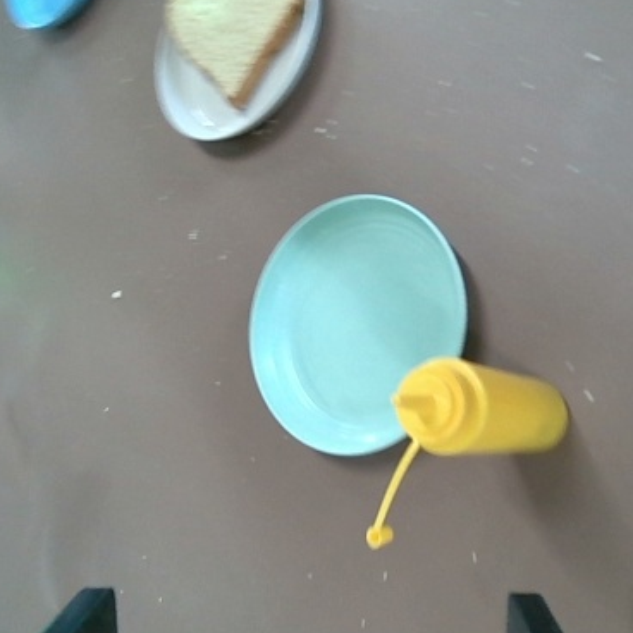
Vertical direction in the photo, the plate @ (360, 294) to the yellow squeeze bottle @ (458, 406): down.
In image coordinates, the plate @ (360, 294) lies on the following side of the gripper: right.
In this picture, the yellow squeeze bottle @ (458, 406) is positioned, with respect to the plate @ (360, 294), to the right.
Distance to the camera of the yellow squeeze bottle @ (458, 406), compared with the plate @ (360, 294): closer.
